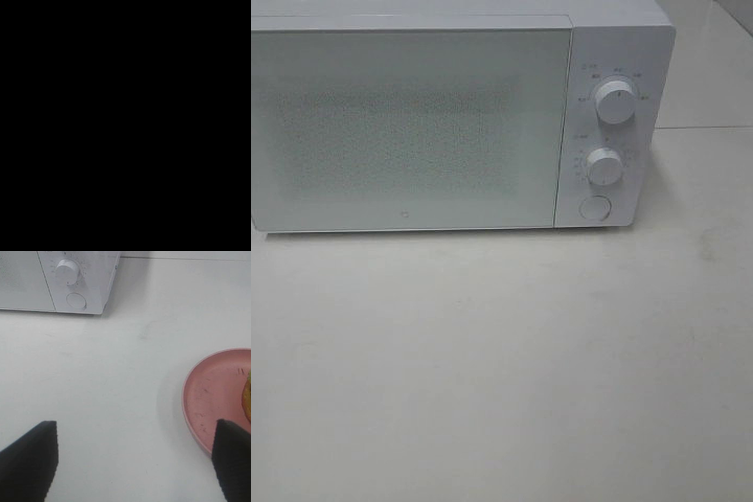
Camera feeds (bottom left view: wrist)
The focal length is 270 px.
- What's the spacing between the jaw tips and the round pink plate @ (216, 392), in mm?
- About 324 millimetres from the round pink plate @ (216, 392).
